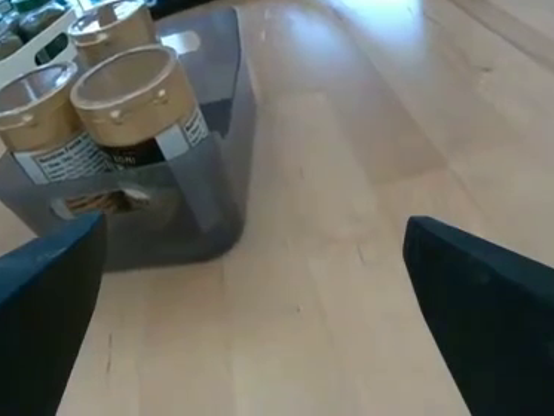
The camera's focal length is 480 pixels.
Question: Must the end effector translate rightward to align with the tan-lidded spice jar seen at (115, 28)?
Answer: no

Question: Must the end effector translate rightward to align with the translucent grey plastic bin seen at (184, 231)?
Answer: no

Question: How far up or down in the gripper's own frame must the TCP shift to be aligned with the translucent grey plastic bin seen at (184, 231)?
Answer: 0.075 m down

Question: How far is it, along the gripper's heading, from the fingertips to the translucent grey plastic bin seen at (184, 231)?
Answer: 0.139 m

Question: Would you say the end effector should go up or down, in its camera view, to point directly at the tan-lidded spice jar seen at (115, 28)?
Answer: up

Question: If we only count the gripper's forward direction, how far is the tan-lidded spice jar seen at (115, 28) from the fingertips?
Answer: 0.224 m

